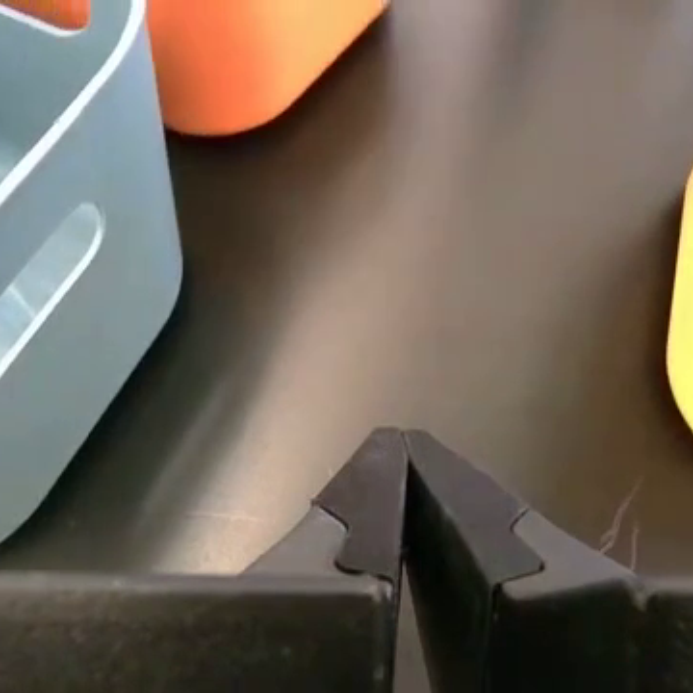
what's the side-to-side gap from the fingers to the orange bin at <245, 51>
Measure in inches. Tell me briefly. Roughly 1.9 inches to the left.
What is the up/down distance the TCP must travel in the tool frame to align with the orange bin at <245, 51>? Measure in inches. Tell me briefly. Nudge it 3.2 inches up.
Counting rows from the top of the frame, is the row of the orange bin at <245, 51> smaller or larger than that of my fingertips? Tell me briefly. The row number is smaller for the orange bin at <245, 51>.
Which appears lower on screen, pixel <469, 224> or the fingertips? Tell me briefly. In the image, the fingertips appear lower than pixel <469, 224>.
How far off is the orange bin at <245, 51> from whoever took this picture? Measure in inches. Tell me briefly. Estimated at 9.1 inches.
